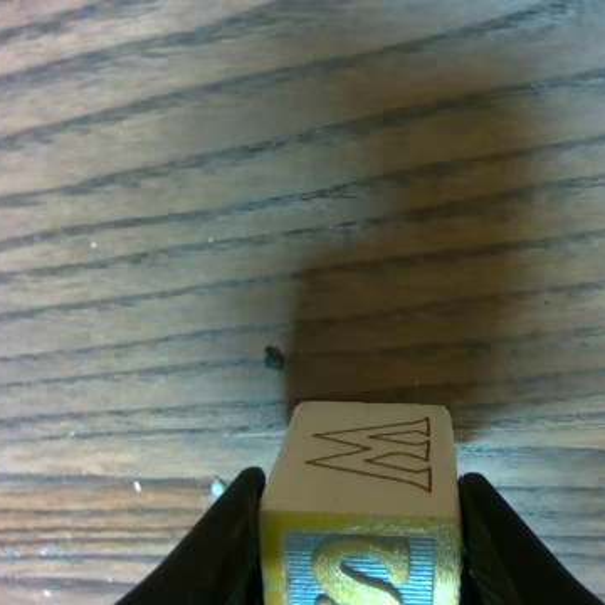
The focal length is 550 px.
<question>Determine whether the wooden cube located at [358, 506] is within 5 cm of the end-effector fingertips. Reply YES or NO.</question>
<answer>YES.</answer>
